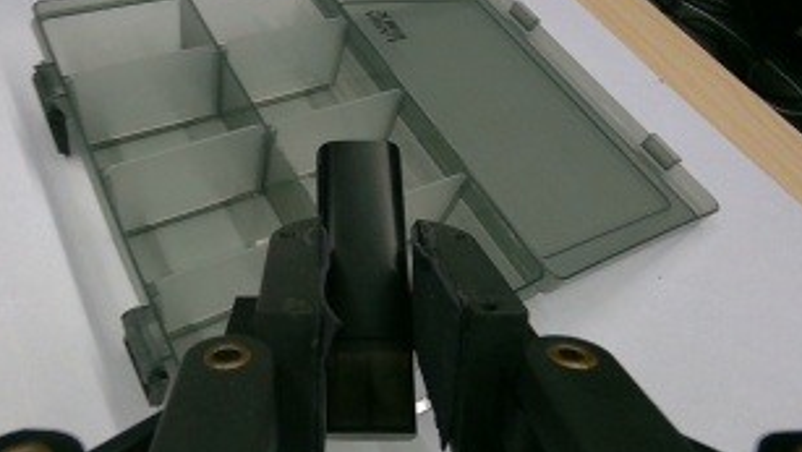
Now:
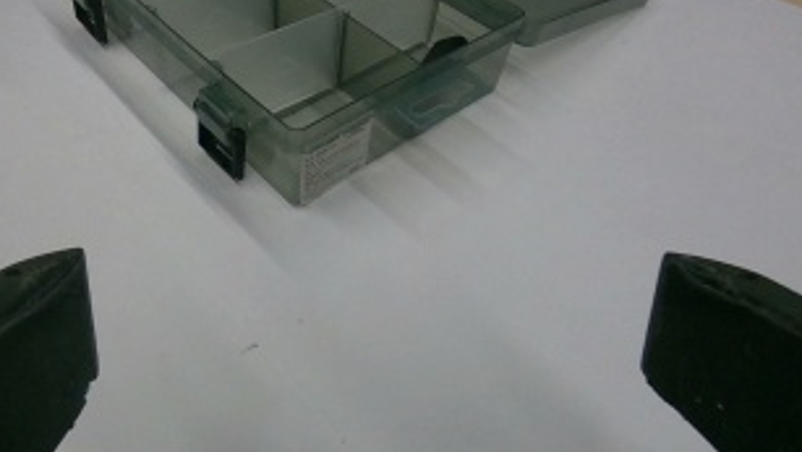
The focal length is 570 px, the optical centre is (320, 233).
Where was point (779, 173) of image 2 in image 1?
out of view
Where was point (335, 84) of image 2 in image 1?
hidden
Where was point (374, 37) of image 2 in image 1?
hidden
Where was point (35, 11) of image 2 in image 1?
[5, 85]
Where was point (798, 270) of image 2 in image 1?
out of view
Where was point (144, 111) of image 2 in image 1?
[84, 266]
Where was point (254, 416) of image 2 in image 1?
out of view
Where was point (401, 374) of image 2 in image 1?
out of view
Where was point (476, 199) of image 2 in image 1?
out of view
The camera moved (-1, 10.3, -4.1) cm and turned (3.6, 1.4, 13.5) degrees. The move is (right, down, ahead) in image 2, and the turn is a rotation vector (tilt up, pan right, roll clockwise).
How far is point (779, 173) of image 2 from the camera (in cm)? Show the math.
In image 1: out of view, so can't triangulate
Estimated depth ~ 24.9 cm
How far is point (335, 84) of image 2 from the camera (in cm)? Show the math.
In image 1: hidden, so can't triangulate
Estimated depth ~ 26.6 cm
